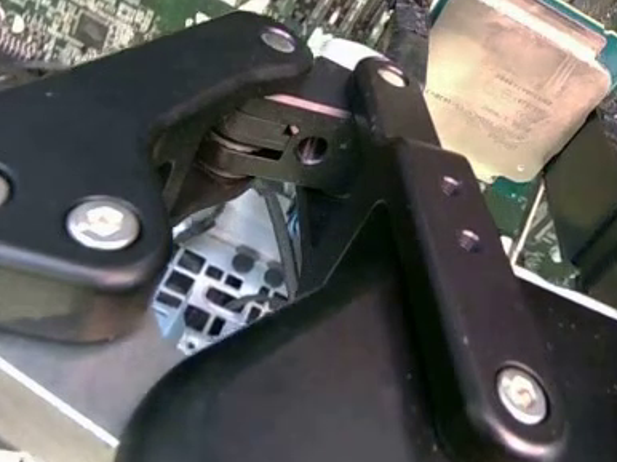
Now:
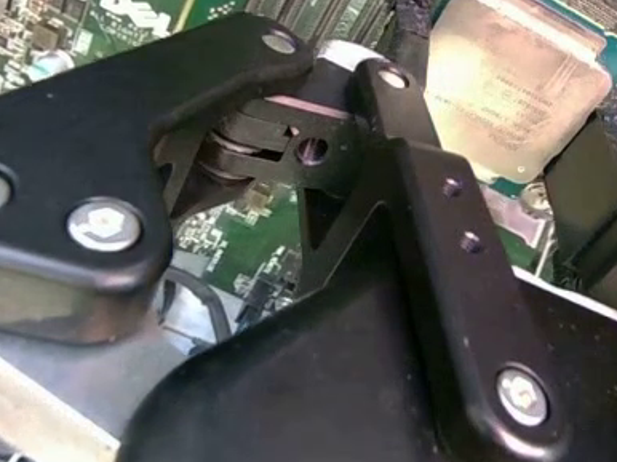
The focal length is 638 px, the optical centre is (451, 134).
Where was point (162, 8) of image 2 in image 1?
out of view
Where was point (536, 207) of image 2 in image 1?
hidden
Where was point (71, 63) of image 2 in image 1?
out of view
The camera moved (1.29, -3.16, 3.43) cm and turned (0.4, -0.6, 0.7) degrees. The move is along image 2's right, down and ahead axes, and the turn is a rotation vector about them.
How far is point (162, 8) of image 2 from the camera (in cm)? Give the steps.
In image 1: out of view, so can't triangulate
Estimated depth ≈ 17.5 cm
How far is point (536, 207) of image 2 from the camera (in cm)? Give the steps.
In image 1: hidden, so can't triangulate
Estimated depth ≈ 19.2 cm
